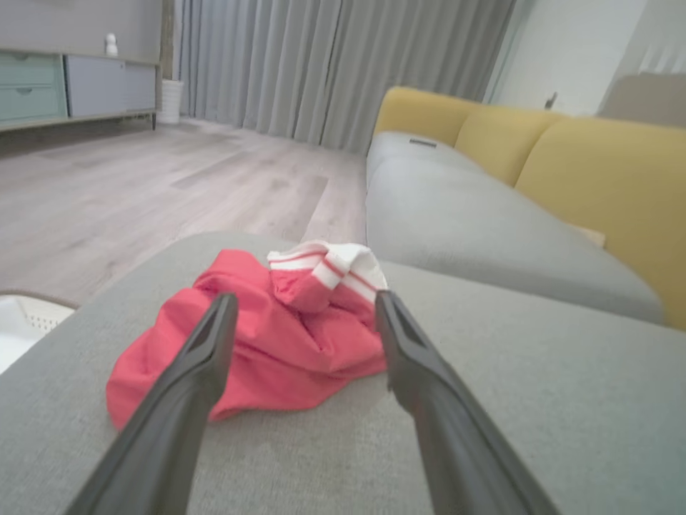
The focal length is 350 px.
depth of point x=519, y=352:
35.3 cm
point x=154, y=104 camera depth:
260.5 cm
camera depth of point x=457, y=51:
340.2 cm
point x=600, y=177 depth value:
115.0 cm
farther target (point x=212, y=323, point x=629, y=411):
point x=629, y=411
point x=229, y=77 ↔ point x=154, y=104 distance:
116.7 cm
